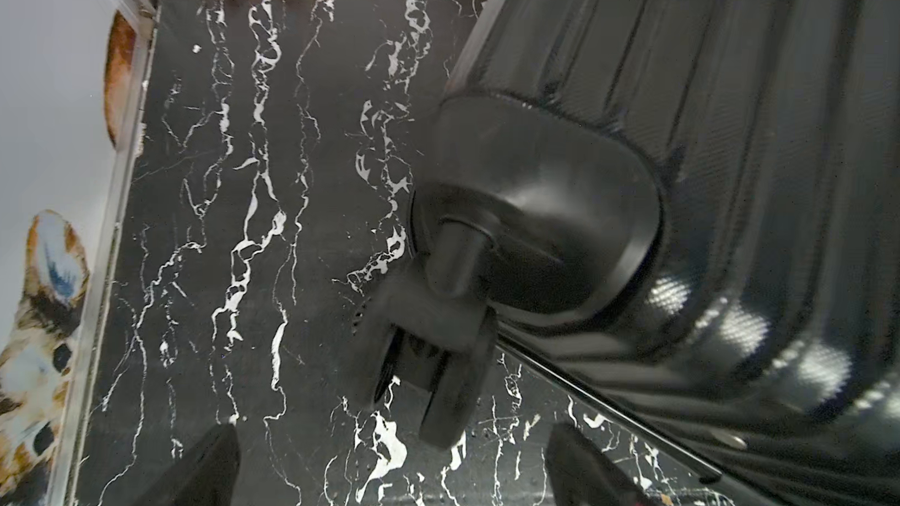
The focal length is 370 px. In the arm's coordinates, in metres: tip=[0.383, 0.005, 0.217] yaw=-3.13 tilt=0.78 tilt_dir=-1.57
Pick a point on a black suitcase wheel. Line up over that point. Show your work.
Black suitcase wheel: at (460, 379)
Going straight down, the gripper lands at: (395, 390)
Error right in the picture ≈ 0.020 m
Error up in the picture ≈ 0.014 m
Picture right, in the arm's axes = (cos(yaw), sin(yaw)) = (cos(-3.13), sin(-3.13)) = (-1.000, -0.012)
Picture up, in the arm's axes = (-sin(yaw), cos(yaw)) = (0.012, -1.000)
Move = error right * picture right + error up * picture up = 0.020 * (-1.000, -0.012) + 0.014 * (0.012, -1.000) = (-0.020, -0.014) m
New position = tip + move = (0.383, 0.005) + (-0.020, -0.014) = (0.363, -0.009) m
Distance to move = sqrt((-0.020)^2 + (-0.014)^2) = 0.024 m
Lined up already (within 0.02 m)? 0.024 >= 0.02, so no
